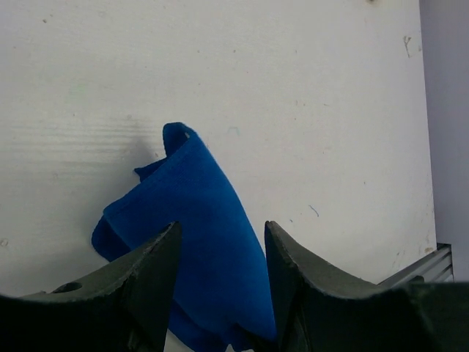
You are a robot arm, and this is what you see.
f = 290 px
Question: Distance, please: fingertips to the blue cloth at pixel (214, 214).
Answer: 1.1 cm

